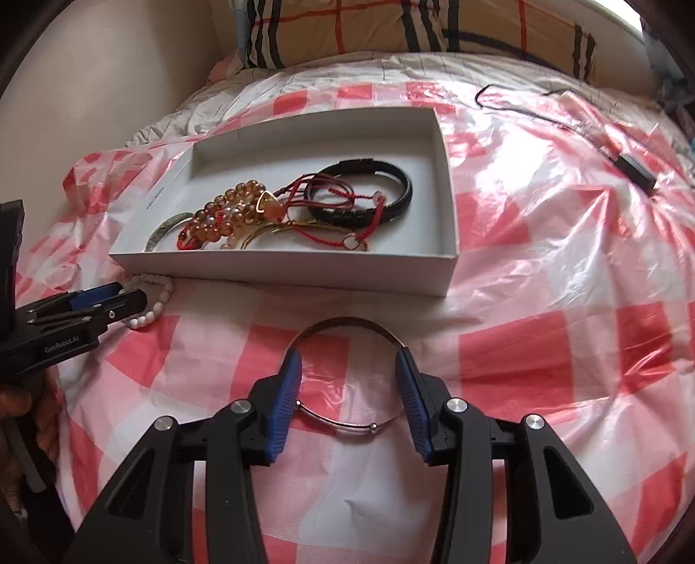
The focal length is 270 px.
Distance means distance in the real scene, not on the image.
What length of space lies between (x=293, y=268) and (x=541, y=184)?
19.1 centimetres

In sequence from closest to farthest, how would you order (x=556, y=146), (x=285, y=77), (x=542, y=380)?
(x=542, y=380) < (x=556, y=146) < (x=285, y=77)

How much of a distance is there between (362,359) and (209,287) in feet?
0.375

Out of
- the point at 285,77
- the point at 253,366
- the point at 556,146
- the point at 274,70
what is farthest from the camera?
the point at 274,70

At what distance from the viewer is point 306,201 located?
0.604ft

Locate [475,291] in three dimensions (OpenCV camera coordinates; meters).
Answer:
(0.068, 0.001, 0.132)

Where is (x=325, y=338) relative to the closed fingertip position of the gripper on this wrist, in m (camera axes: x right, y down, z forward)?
(-0.013, -0.012, 0.005)

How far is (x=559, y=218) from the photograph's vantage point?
132mm

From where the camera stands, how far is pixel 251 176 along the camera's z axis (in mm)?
238

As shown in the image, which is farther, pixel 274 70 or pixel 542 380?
pixel 274 70

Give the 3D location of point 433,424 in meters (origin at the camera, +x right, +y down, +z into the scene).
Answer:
(0.025, 0.040, 0.069)

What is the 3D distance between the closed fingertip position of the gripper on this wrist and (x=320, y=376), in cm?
1.7

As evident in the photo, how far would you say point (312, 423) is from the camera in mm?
111

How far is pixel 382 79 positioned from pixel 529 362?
1.875ft

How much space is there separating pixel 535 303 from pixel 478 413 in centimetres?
7.8

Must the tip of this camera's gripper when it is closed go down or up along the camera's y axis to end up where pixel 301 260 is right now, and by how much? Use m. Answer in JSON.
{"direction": "up", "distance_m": 0.052}

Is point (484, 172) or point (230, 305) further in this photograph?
point (484, 172)

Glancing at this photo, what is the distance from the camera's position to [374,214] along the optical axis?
6.48 inches

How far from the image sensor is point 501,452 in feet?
0.195

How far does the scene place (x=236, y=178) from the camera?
0.796ft

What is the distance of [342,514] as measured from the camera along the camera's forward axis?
0.078m

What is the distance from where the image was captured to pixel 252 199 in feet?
0.646

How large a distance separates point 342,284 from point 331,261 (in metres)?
0.018

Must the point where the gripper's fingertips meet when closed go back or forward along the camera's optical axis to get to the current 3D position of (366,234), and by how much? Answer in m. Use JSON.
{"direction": "forward", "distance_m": 0.033}

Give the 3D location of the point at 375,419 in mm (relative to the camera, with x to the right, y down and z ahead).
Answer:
(12, 57, 108)

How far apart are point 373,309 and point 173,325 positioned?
13.2cm

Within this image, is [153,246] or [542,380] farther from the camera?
[153,246]
